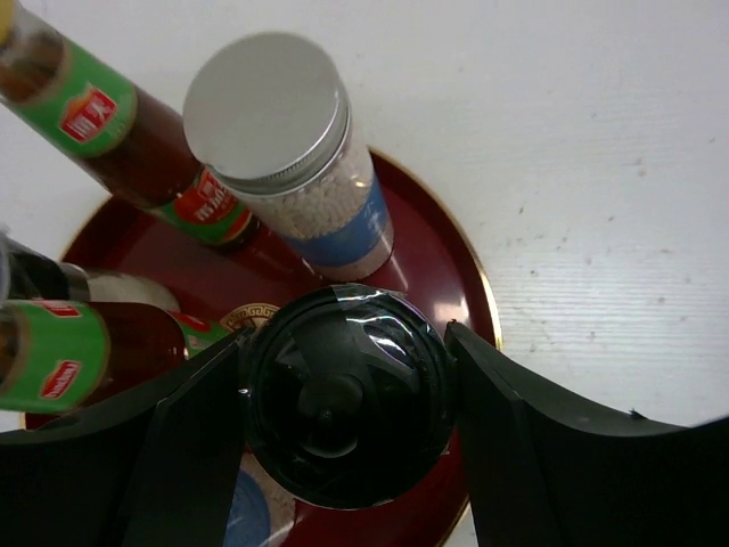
Between point (582,434) and point (580,146), the one more in the foreground is point (582,434).
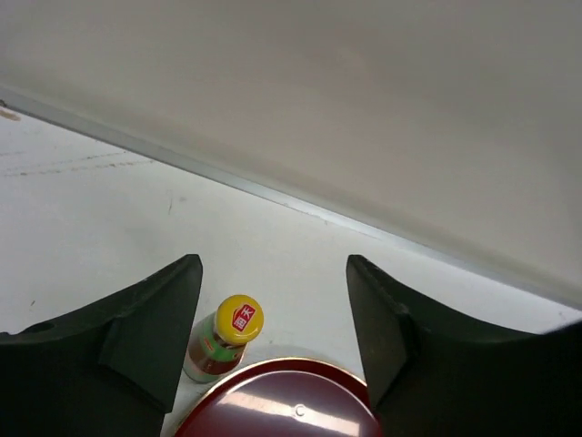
Between point (396,360) and point (469,259), the one more in the foreground is point (396,360).
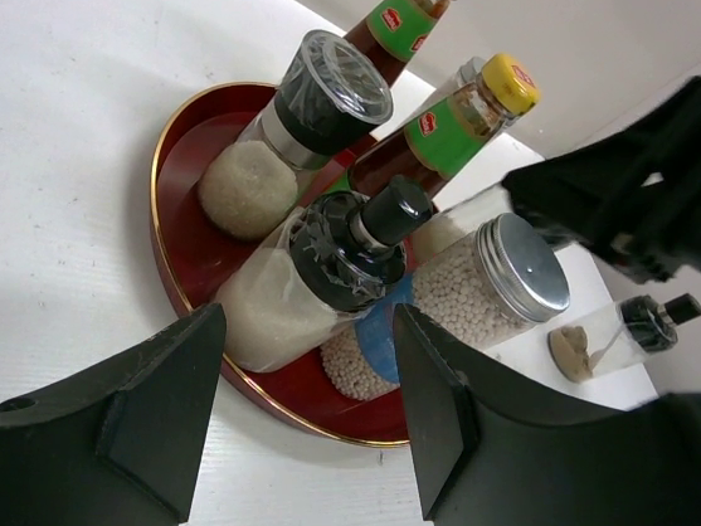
Between point (595,105) and point (288,166), the one more in the foreground is point (288,166).
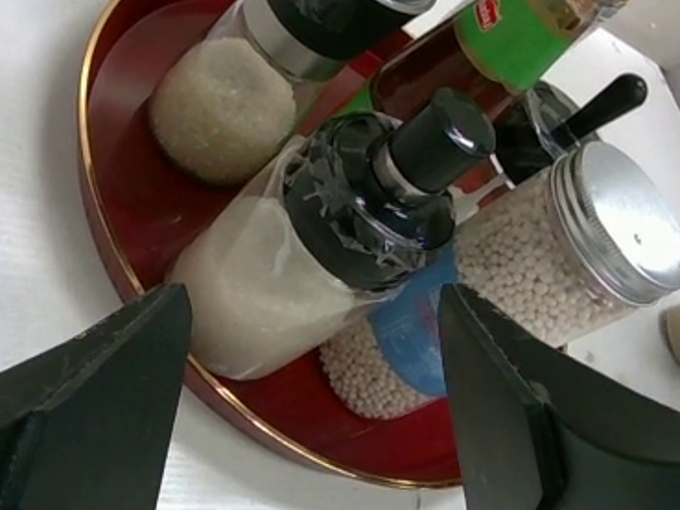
Between point (590,122) and point (236,356), the one more in the foreground is point (236,356).
